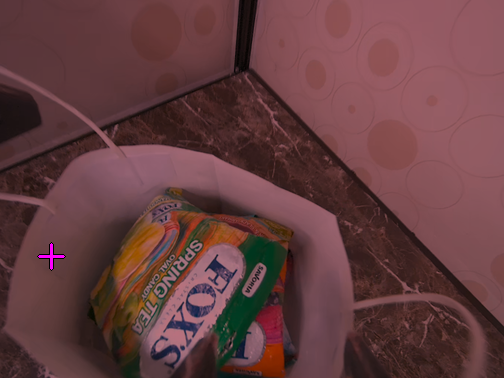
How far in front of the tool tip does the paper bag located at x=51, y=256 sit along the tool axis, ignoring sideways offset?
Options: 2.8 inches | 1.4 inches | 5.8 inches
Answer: 2.8 inches
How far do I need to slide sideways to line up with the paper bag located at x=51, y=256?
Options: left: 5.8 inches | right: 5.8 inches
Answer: left: 5.8 inches
